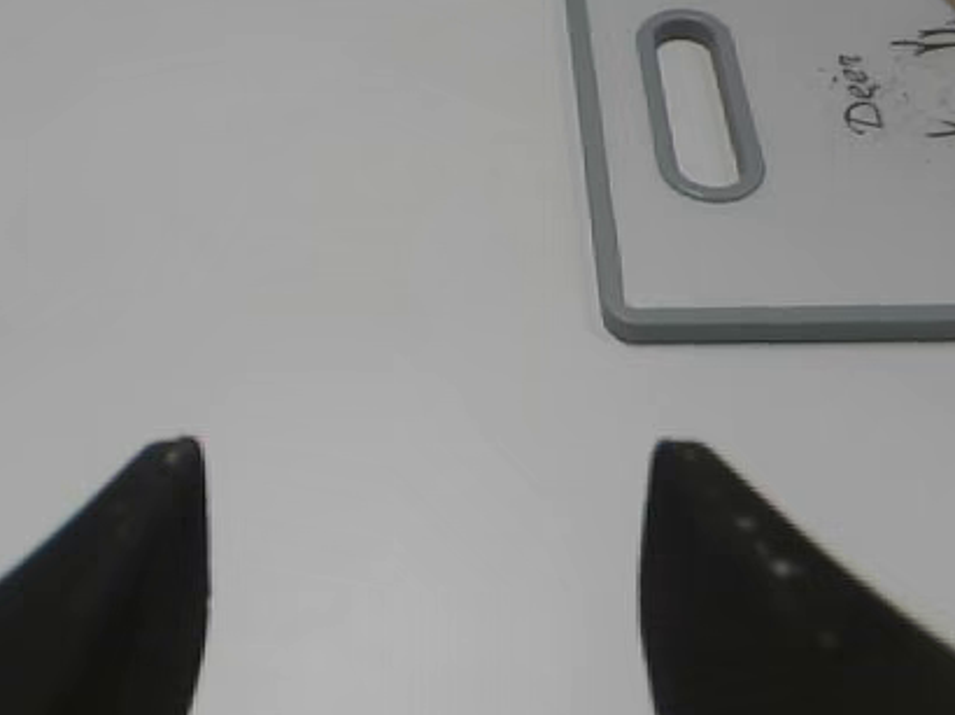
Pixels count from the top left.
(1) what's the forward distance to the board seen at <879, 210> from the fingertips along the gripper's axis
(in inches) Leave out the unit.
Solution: 12
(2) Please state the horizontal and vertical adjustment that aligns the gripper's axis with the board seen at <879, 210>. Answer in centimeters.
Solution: right 17, down 7
